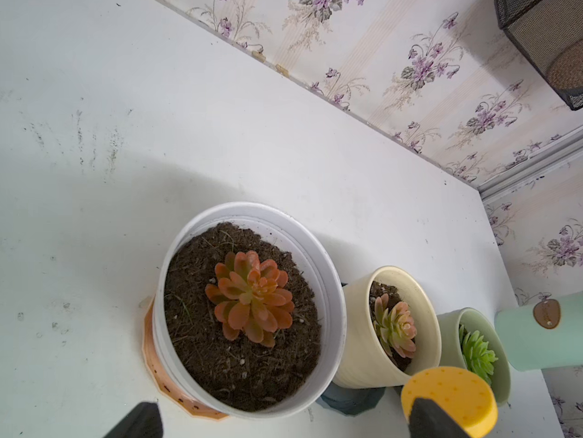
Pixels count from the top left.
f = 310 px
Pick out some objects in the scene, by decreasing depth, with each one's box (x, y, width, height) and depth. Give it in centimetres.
- green plant pot: [437, 307, 74, 97]; 38.3 cm
- green succulent plant: [459, 324, 39, 60]; 35.1 cm
- green succulent plant: [373, 294, 44, 64]; 29.7 cm
- white plant pot: [333, 266, 109, 123]; 28.0 cm
- white plant pot: [153, 202, 194, 217]; 24.5 cm
- orange succulent plant: [206, 251, 88, 97]; 19.9 cm

